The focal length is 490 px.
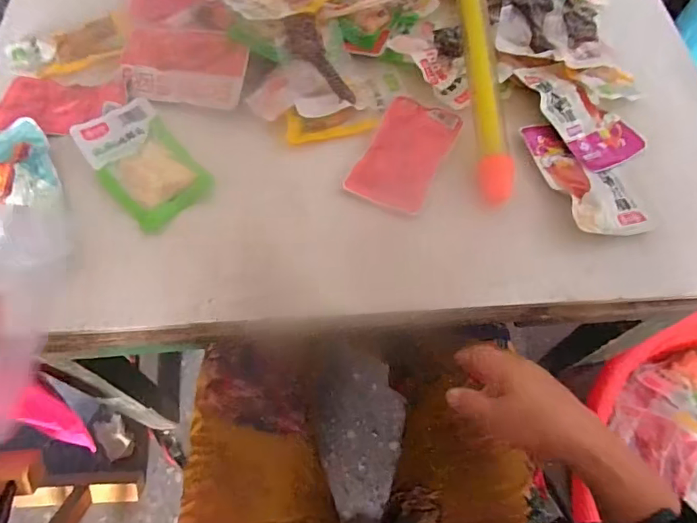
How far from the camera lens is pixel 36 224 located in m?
0.43

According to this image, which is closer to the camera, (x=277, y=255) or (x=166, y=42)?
(x=277, y=255)

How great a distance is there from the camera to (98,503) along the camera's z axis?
73.5 cm

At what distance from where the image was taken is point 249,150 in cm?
48.0

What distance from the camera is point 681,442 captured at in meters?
0.66

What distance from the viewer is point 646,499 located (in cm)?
30.2

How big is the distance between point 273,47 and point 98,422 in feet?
2.15

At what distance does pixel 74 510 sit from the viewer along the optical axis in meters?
0.68

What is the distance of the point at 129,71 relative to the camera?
515mm

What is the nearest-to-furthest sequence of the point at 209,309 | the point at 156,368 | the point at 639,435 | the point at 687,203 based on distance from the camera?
1. the point at 209,309
2. the point at 687,203
3. the point at 639,435
4. the point at 156,368

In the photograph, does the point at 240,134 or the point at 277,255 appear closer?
the point at 277,255

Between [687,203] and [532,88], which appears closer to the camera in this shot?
[687,203]

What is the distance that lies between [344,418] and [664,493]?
55.6cm

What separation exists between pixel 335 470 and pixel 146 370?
374 mm

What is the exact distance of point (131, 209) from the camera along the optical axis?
0.45 metres

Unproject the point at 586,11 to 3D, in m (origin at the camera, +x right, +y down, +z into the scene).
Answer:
(0.272, -0.286, 0.570)

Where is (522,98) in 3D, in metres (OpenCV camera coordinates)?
(0.178, -0.167, 0.509)

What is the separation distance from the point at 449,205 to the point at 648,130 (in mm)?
230

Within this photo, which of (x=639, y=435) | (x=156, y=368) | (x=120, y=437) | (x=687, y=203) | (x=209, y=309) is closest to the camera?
(x=209, y=309)

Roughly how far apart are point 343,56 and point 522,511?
0.48 meters

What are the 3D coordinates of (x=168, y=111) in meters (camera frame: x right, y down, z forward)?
(-0.185, -0.153, 0.503)

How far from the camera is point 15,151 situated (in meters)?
0.47

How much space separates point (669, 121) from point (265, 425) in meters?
0.51
